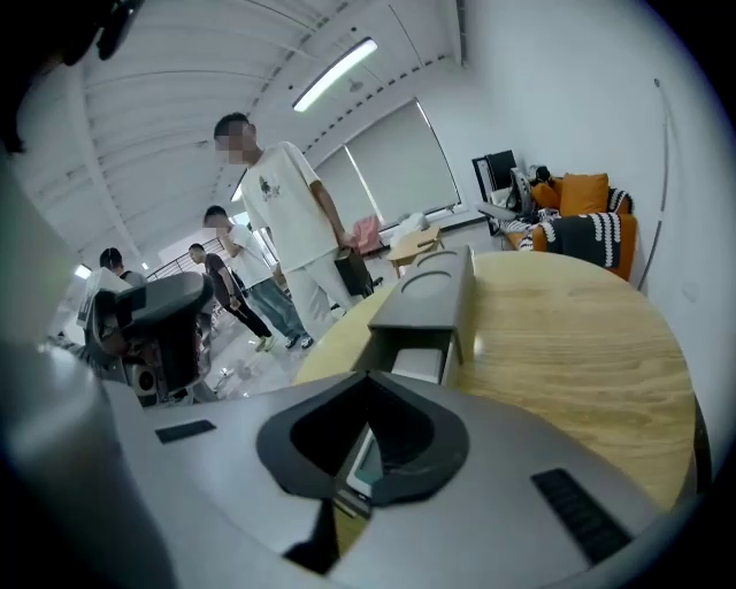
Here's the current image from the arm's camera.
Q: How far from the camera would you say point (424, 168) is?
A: ~286.7 centimeters
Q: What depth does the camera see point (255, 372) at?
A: ~181.8 centimeters
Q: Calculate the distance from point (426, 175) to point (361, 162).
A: ~140.2 centimeters
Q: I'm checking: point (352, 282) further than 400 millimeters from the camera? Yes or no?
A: yes
